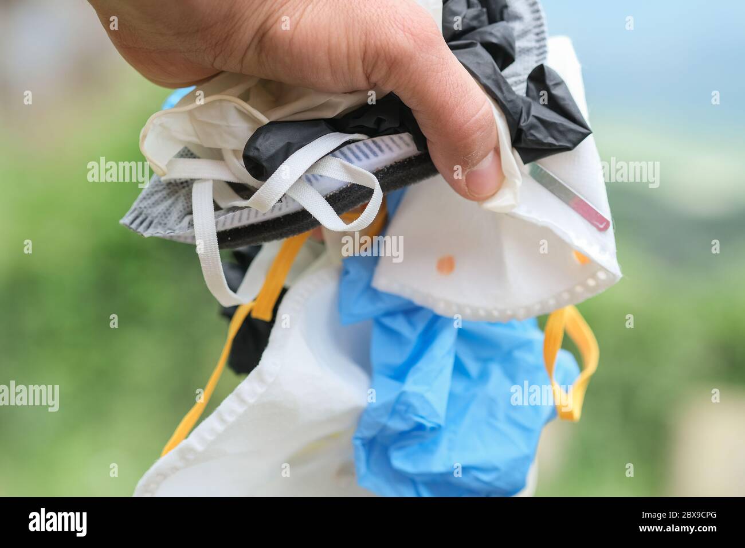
The yellow elastic ear loop near (236, 324) is at a depth of 0.421 m.
Weighing the white elastic ear loop near (306, 188) against the used face mask near (282, 411) for camera distance, the nearer is the white elastic ear loop.
The distance separating the used face mask near (282, 411) and the white elastic ear loop near (306, 188) is roughly 0.098 m.
